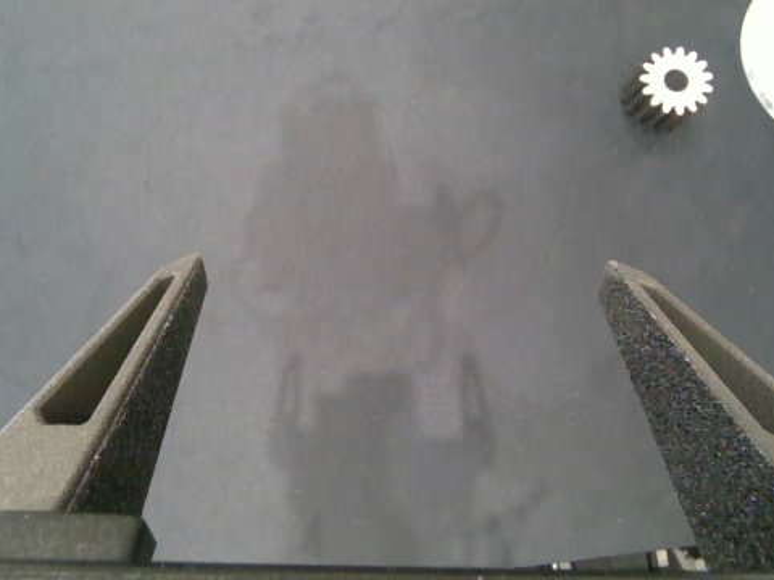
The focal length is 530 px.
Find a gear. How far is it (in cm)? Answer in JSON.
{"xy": [666, 94], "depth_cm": 30.6}
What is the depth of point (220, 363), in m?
0.316
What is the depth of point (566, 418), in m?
0.310
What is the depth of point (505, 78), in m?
0.336
